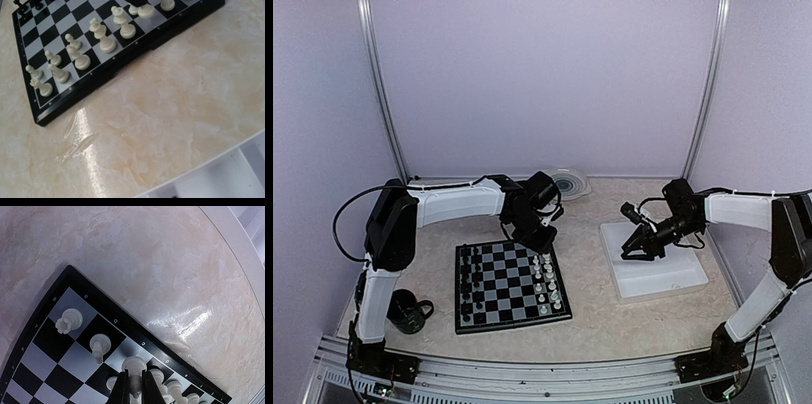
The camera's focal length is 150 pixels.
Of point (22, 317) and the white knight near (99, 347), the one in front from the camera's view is the white knight near (99, 347).
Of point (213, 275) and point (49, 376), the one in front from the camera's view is point (49, 376).
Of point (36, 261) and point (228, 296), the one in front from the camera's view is point (36, 261).
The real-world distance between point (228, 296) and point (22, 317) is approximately twenty-four centimetres.
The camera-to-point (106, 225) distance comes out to thirteen centimetres.
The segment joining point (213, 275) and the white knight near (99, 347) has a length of fourteen centimetres.
